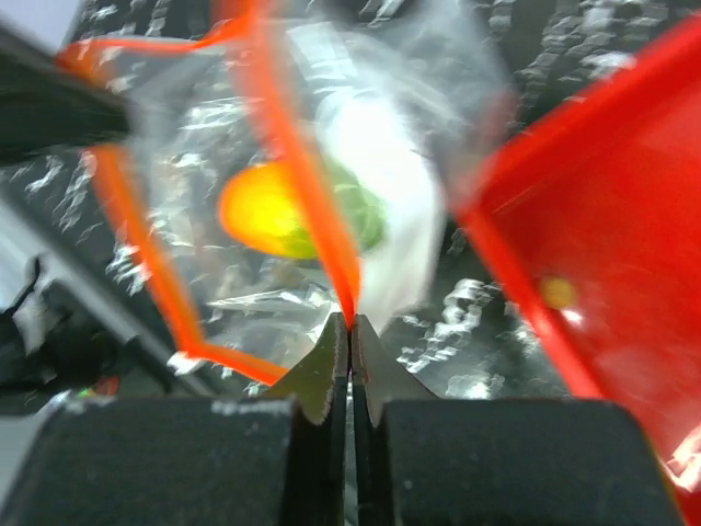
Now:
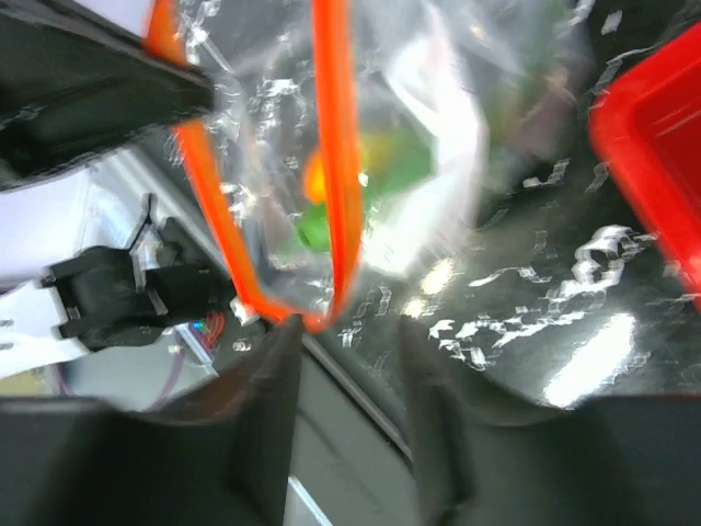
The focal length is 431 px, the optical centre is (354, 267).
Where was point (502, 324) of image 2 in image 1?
hidden
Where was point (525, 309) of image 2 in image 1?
[409, 349]
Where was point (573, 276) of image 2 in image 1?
[443, 319]
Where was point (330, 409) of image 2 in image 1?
hidden
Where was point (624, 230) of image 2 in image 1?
[478, 283]
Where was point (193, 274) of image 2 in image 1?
[85, 337]
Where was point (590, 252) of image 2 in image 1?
[454, 300]
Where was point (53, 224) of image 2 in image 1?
out of view
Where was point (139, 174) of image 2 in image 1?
[19, 235]
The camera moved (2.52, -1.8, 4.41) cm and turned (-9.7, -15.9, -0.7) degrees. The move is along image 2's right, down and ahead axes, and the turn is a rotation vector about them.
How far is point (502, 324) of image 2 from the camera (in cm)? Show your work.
In image 1: hidden, so can't triangulate
Estimated depth ≈ 29.4 cm
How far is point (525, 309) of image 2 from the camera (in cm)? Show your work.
In image 1: (409, 349)
Lens distortion: small
Corrected for the turn = (409, 349) rotated by (9.7, 15.9, 0.7) degrees = (536, 279)
Parallax in y = 279 - 309 = -30 px
Pixels from centre = 279 - 267 = 12 px
Depth = (focal length · move down - pixels from centre · move ahead) / parallax = (431 · (-1.8) - 12 · 4.41) / (-30) = (-775.8 - 52.92) / (-30) = -828.72 / (-30) = 27.6 cm
